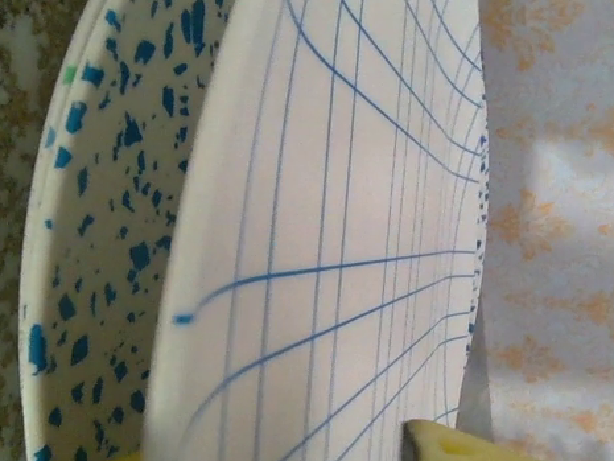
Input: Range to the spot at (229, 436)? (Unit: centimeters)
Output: Depth: 6.8 cm.
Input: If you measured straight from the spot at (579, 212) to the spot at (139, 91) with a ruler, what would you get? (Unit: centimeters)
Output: Looks like 32.6 cm.
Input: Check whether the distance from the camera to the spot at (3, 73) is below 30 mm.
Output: No
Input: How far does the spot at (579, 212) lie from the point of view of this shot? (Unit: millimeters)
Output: 336 mm.
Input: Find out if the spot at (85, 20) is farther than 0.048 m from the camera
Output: Yes
